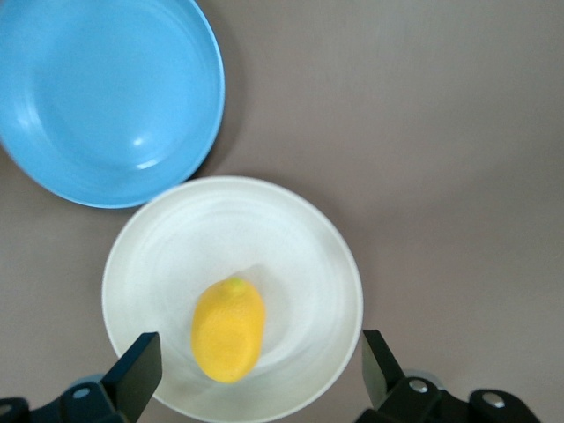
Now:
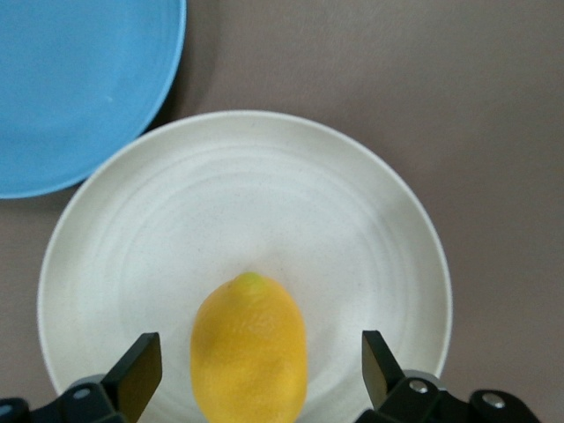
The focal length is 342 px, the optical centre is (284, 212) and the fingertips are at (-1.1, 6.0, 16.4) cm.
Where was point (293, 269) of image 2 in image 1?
[267, 278]
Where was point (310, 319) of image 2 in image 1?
[273, 312]
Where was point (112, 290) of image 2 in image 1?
[148, 271]
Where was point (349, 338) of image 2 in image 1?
[296, 329]
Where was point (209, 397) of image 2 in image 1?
[199, 347]
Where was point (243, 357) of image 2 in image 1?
[223, 327]
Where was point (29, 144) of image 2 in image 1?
[110, 172]
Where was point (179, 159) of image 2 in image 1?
[203, 197]
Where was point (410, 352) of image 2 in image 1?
[335, 345]
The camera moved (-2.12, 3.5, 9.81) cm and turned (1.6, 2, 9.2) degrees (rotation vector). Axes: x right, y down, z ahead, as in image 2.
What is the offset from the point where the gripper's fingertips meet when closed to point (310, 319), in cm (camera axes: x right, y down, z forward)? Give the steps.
Match in image 1: (273, 312)
Lens distortion: small
Without the rotation = (273, 312) rotated by (-1.6, -2, -9.2) degrees = (278, 324)
Shift in x = 278 - 310 = -32 px
Pixels from centre = 278 - 284 = -6 px
Depth = (focal length * move right - pixels from centre * move ahead) / shift = (342 * (-2.12) - (-6) * 9.81) / (-32) = (-725.04 - (-58.86)) / (-32) = -666.18 / (-32) = 20.8 cm
Right of the camera = (x - centre x) * depth / focal length = (310 - 284) * 20.8 / 342 = 1.6 cm
Down from the camera = (y - centre y) * depth / focal length = (319 - 212) * 20.8 / 342 = 6.5 cm
Offset = (right, down, depth) - fingertips = (1.6, 6.5, 20.8) - (-1.1, 6.0, 16.4) = (2.7, 0.5, 4.4) cm
Between the fingers? no
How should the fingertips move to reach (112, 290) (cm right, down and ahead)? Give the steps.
Match in image 1: (148, 271)
Lens distortion: small
Without the rotation = (148, 271) rotated by (-1.6, -2, -9.2) degrees = (145, 304)
Shift in x = 145 - 112 = 33 px
Pixels from centre = 145 - 284 = -139 px
Depth = (focal length * move right - pixels from centre * move ahead) / shift = (342 * (-2.12) - (-139) * 9.81) / 33 = (-725.04 - (-1363.59)) / 33 = 638.55 / 33 = 19.3 cm
Right of the camera = (x - centre x) * depth / focal length = (112 - 284) * 19.3 / 342 = -9.7 cm
Down from the camera = (y - centre y) * depth / focal length = (290 - 212) * 19.3 / 342 = 4.4 cm
Offset = (right, down, depth) - fingertips = (-9.7, 4.4, 19.3) - (-1.1, 6.0, 16.4) = (-8.6, -1.6, 2.9) cm
Between the fingers? no
